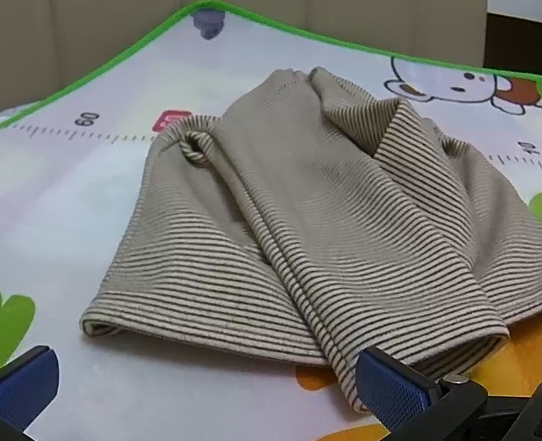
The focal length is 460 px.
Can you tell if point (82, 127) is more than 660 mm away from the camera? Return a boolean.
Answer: False
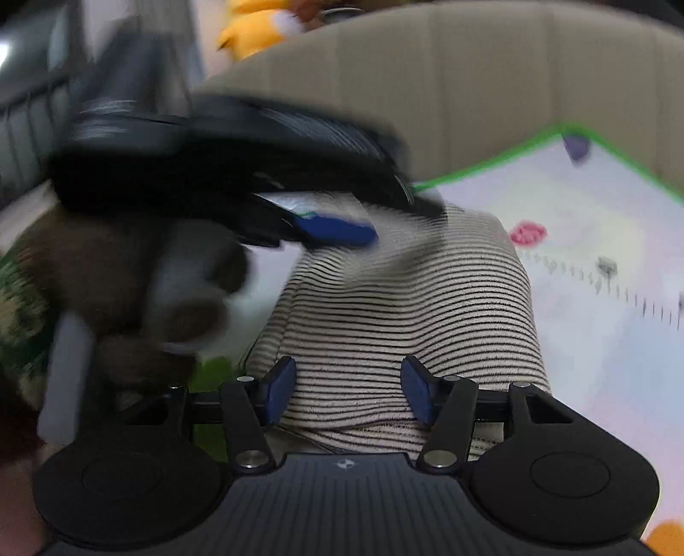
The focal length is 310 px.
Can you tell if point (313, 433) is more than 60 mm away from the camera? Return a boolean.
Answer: True
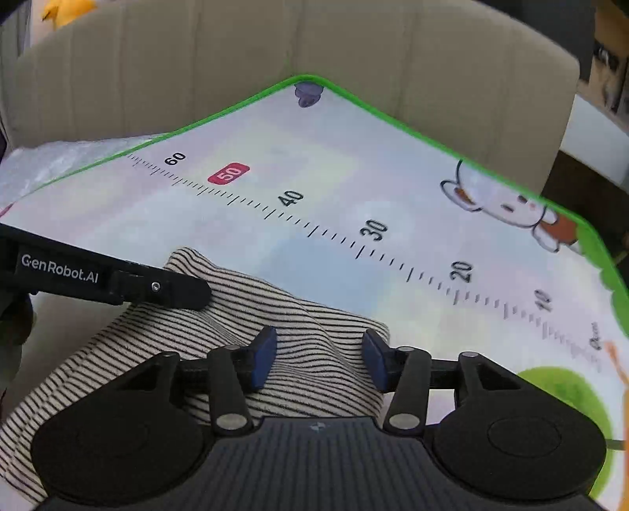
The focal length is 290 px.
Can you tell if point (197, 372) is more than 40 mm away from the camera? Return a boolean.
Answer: True
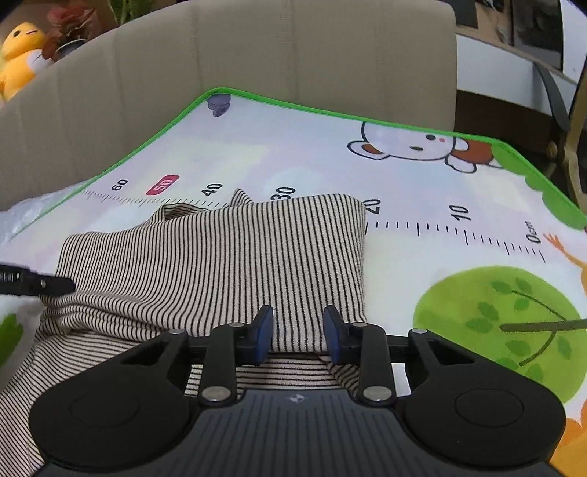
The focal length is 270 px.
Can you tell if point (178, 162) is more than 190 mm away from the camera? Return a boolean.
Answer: True
